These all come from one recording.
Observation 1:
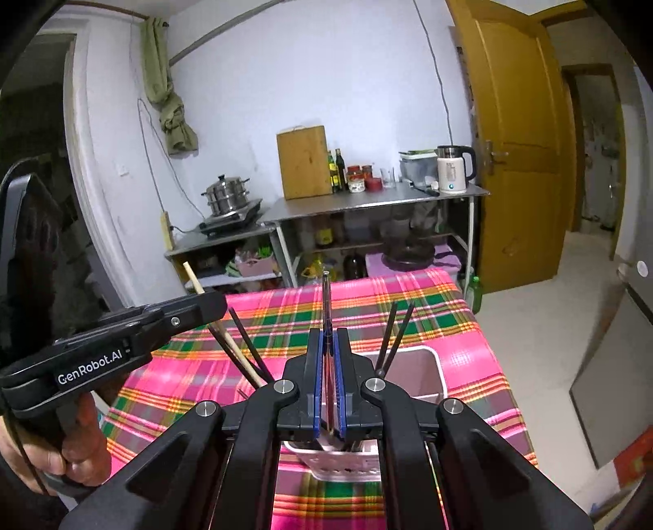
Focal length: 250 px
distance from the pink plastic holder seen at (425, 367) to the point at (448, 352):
17.0cm
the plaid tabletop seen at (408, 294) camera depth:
53.8cm
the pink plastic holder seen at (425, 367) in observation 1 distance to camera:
23.5cm
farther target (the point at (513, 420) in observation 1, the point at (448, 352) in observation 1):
The point at (448, 352) in observation 1
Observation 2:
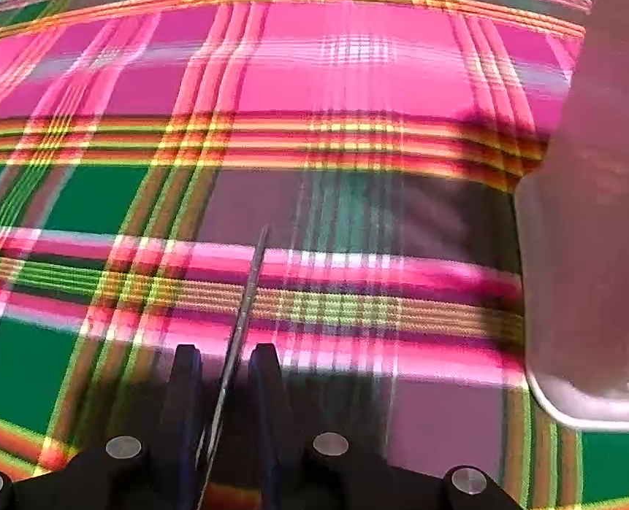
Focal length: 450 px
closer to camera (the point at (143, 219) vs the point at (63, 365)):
The point at (63, 365)
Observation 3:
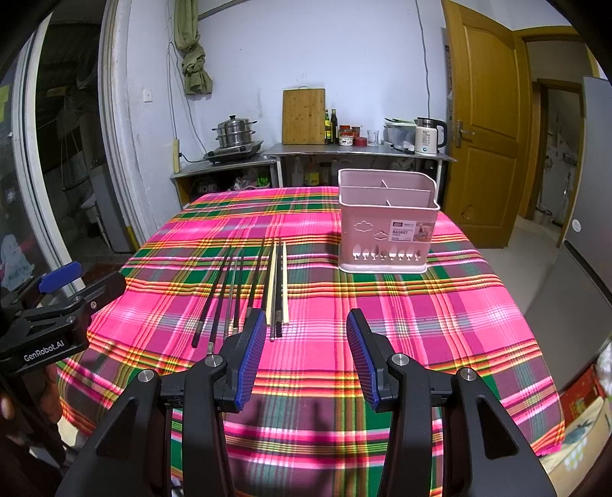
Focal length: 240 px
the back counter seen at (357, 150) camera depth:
133.2cm
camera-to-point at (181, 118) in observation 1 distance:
126.7cm
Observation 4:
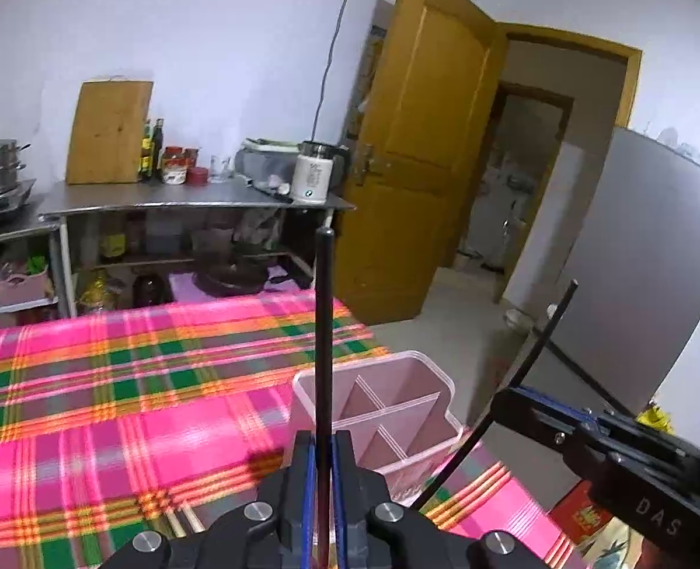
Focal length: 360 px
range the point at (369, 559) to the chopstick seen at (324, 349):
5.7cm
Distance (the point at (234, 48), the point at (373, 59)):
69.1cm
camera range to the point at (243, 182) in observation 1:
134.9cm
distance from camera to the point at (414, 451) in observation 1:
5.1cm
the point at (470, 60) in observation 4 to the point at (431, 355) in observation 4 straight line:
166.6cm
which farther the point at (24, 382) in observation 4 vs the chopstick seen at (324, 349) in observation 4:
The point at (24, 382) in observation 4
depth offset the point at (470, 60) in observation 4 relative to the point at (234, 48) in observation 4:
25.4cm
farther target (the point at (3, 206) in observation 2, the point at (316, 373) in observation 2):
The point at (3, 206) in observation 2
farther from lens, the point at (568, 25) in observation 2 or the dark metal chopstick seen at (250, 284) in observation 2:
The point at (568, 25) in observation 2
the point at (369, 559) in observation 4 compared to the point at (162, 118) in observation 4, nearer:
The point at (369, 559) in observation 4
